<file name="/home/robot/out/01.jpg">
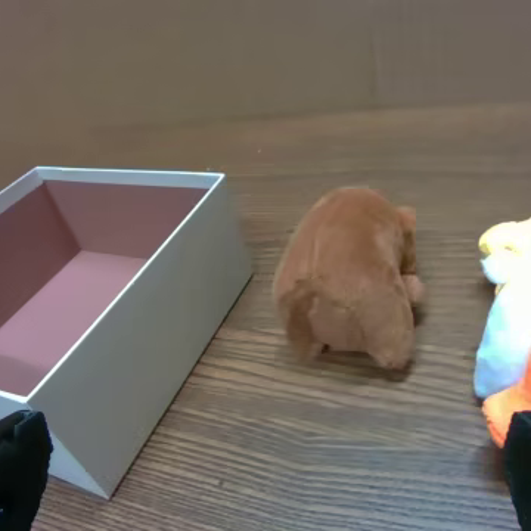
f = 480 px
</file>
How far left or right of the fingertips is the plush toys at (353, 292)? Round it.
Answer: Right: 0.04 metres.
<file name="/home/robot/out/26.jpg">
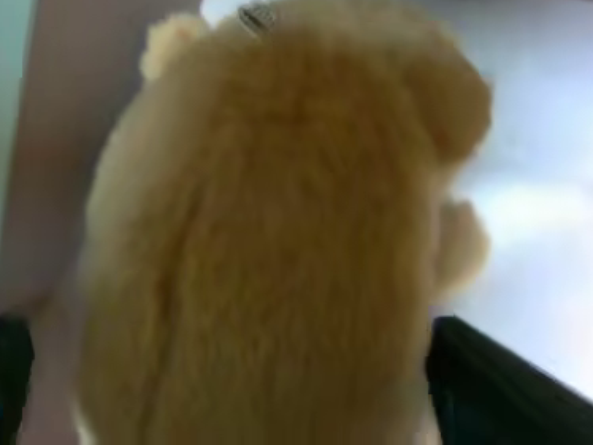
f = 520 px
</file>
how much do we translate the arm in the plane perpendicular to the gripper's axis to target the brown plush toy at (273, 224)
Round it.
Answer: Right: 0.01 metres; up: 0.03 metres.
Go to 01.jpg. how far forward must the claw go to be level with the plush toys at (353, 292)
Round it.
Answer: 0.16 metres.
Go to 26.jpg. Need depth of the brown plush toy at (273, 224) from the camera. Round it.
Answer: 0.08 metres.
